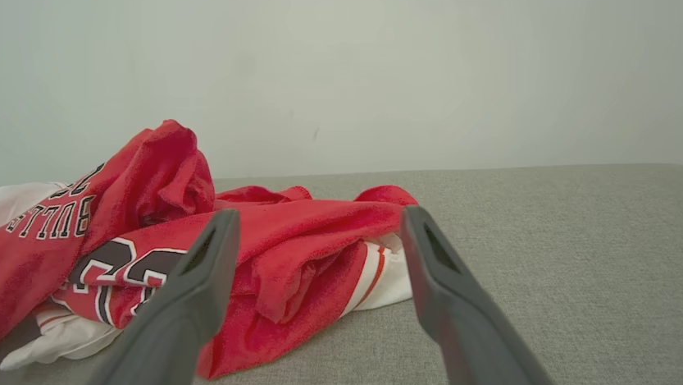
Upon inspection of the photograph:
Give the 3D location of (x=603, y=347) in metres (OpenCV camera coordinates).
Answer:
(0.146, 0.086, 0.228)

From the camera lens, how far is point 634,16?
499 millimetres

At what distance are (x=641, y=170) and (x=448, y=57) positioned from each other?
0.263m

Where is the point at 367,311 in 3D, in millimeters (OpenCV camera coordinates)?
(17, 75, 260)

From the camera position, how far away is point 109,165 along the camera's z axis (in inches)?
10.26

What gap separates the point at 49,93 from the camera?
62.4 centimetres

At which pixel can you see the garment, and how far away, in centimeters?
(56,244), 23.4 centimeters

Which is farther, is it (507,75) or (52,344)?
(507,75)

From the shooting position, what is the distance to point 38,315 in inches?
9.63

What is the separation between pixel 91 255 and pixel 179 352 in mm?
209

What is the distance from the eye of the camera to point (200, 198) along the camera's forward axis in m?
0.265

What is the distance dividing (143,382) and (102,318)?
0.662ft

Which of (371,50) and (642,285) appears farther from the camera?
(371,50)

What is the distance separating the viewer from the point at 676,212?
346 mm

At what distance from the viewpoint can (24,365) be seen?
0.723 ft

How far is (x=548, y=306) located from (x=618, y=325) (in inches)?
1.51

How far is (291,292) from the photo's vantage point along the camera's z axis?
0.217 metres

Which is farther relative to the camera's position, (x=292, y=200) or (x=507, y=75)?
(x=507, y=75)
